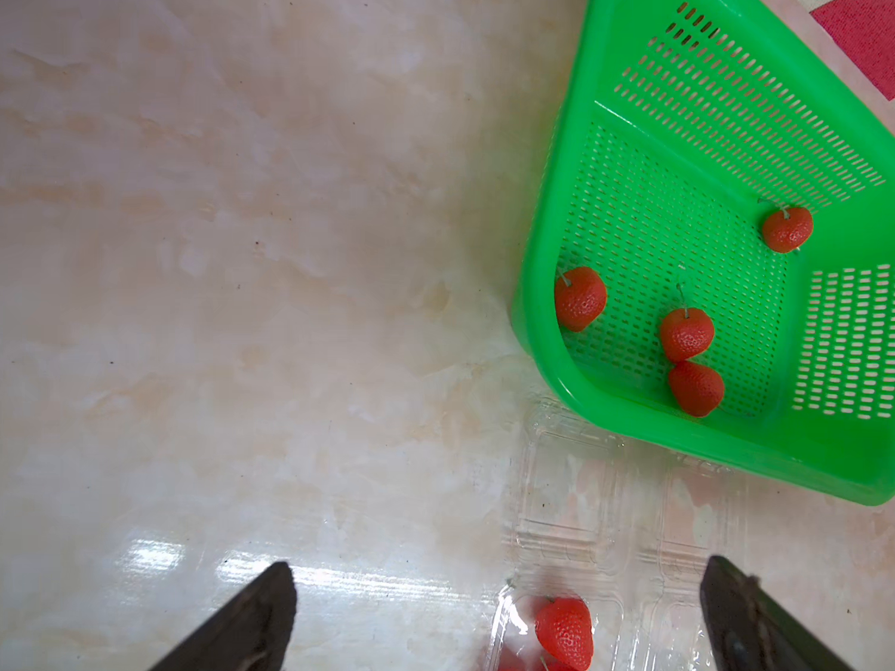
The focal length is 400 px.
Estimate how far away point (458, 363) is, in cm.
27.2
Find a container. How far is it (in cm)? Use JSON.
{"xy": [621, 511], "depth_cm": 32.4}
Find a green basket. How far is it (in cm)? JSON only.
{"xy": [712, 123], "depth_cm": 31.1}
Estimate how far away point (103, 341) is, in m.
0.198
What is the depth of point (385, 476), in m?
0.251
